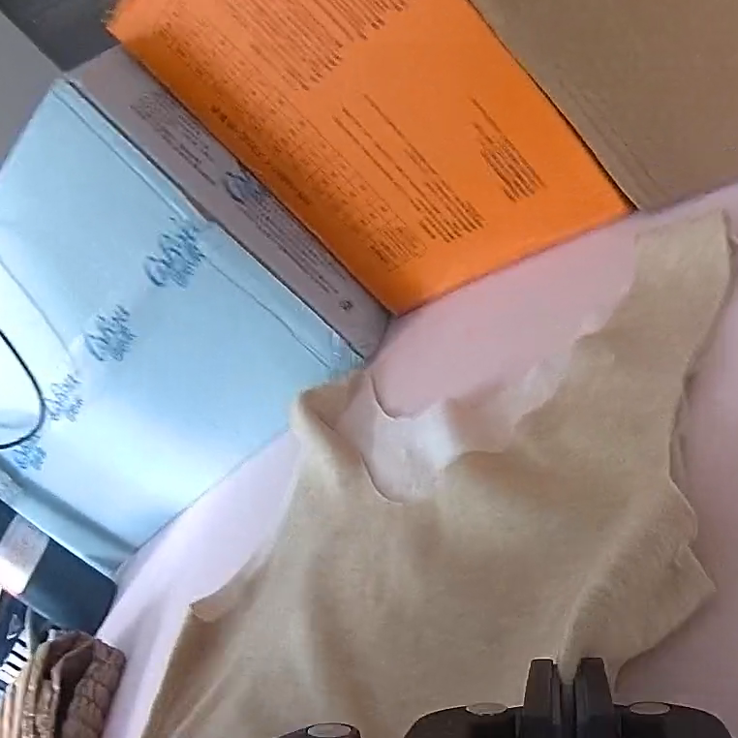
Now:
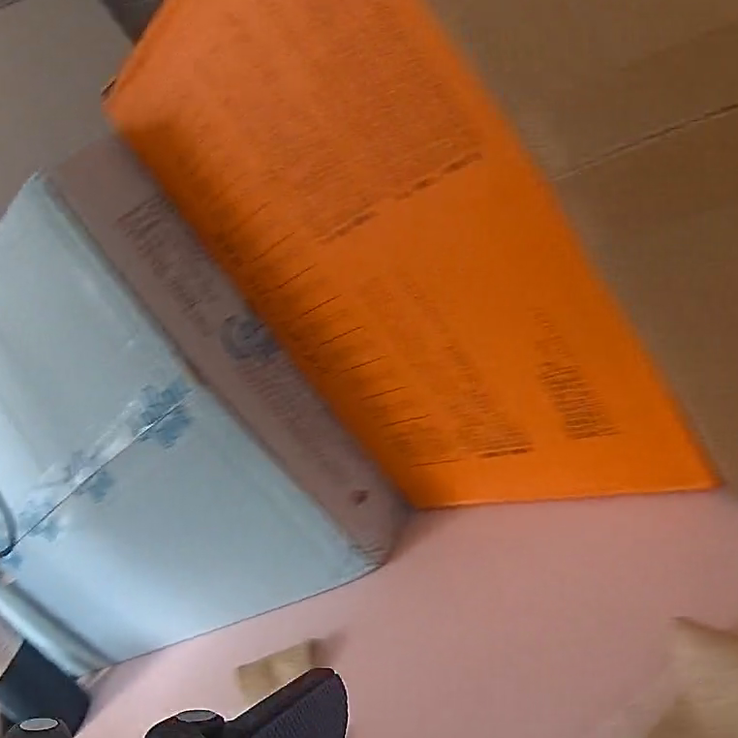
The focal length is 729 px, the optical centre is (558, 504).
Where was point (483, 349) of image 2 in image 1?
[435, 142]
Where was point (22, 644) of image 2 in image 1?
[49, 541]
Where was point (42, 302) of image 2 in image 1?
[67, 185]
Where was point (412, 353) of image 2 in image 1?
[379, 164]
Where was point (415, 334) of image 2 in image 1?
[381, 146]
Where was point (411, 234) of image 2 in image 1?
[372, 64]
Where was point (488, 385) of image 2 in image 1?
[442, 173]
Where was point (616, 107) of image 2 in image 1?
out of view
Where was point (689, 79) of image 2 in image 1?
out of view
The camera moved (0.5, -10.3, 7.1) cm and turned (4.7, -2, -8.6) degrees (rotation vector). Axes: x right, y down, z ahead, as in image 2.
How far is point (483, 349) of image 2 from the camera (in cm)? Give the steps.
Match in image 1: (435, 142)
Lens distortion: too large to triangulate
Depth by eye ≈ 28.1 cm
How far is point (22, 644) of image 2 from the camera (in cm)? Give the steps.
Match in image 1: (49, 541)
Lens distortion: too large to triangulate
Depth by eye ≈ 46.3 cm
